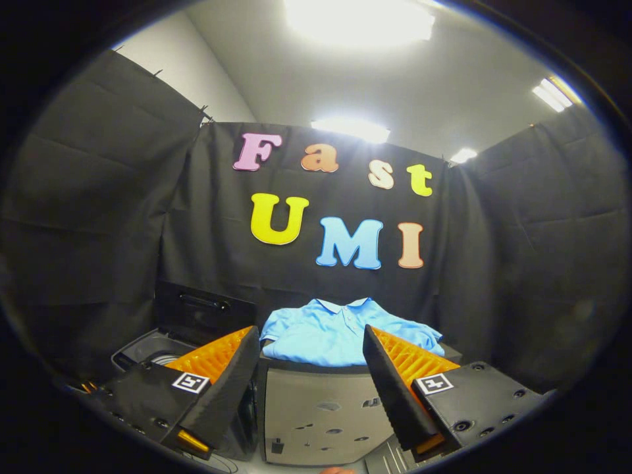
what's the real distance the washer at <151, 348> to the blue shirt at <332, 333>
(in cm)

60.2 centimeters

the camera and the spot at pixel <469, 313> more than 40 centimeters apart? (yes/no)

yes

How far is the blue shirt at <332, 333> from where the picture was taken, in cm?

39.4 centimeters

